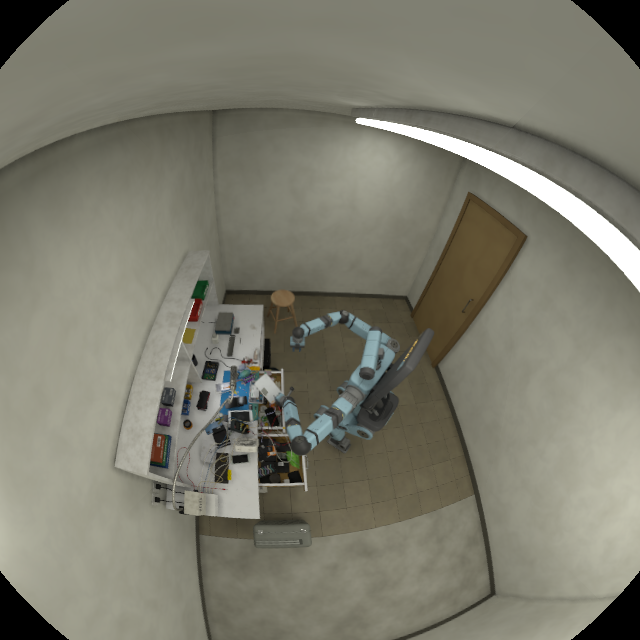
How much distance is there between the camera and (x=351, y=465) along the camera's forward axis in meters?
2.128

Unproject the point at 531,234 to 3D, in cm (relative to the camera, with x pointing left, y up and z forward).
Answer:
(-187.5, 75.8, 150.7)

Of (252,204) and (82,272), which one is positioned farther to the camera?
(252,204)

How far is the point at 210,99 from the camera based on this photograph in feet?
1.826

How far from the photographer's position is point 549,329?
4.546 feet

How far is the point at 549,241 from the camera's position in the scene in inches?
52.09

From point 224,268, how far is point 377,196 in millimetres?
2219

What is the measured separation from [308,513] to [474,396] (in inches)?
83.01

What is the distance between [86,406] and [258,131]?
103.90 inches

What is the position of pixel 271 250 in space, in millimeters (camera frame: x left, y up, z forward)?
(631, 905, 3063)

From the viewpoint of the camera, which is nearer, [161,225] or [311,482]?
[161,225]

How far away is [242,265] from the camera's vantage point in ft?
10.427

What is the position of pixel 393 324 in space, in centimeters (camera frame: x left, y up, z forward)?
(-109.4, -6.7, 354.0)

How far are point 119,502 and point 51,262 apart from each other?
1.085 metres

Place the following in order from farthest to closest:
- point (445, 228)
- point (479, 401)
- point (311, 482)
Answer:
point (445, 228)
point (479, 401)
point (311, 482)

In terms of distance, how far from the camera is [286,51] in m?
0.123

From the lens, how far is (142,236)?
1083 mm

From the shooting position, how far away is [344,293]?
3.750m

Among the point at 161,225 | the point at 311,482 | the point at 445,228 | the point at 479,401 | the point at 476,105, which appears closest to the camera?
the point at 476,105

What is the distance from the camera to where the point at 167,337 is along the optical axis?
4.041ft

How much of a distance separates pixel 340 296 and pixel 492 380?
8.150 ft

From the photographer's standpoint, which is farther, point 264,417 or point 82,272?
point 264,417

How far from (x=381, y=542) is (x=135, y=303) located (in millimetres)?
2748
